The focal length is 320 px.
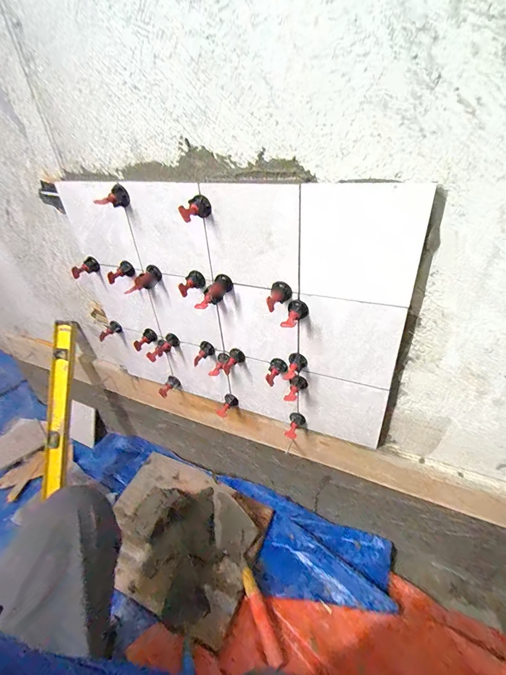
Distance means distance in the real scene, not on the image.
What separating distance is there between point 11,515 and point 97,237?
0.89 metres

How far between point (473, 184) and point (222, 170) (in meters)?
0.30

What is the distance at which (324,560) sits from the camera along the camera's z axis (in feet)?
2.54

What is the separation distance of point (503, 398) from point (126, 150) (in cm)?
66.4

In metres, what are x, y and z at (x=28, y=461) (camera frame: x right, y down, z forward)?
(-0.759, 0.419, 1.089)

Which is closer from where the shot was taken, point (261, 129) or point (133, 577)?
point (261, 129)

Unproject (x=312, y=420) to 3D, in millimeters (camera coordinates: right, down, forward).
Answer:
(116, 161, 626)

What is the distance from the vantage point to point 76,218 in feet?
1.95

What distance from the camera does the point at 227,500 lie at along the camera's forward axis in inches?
33.63

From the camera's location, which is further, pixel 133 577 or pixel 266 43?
pixel 133 577

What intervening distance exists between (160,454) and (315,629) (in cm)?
59.7

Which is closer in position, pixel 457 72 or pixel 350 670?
pixel 457 72

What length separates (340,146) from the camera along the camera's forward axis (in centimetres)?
37.0

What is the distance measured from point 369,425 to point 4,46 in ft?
2.69

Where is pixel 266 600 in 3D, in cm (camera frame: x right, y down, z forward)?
(3.0, 59.2, 72.5)

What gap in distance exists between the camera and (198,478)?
95.2 centimetres

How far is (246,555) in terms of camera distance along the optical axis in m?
0.78

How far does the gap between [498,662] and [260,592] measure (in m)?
0.45

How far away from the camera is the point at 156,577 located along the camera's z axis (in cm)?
77.3

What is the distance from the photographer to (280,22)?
0.33 metres

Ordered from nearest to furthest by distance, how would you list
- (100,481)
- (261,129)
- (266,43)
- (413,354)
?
(266,43) → (261,129) → (413,354) → (100,481)

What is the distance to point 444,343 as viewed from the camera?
44.8 cm

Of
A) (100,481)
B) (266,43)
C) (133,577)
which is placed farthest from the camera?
(100,481)
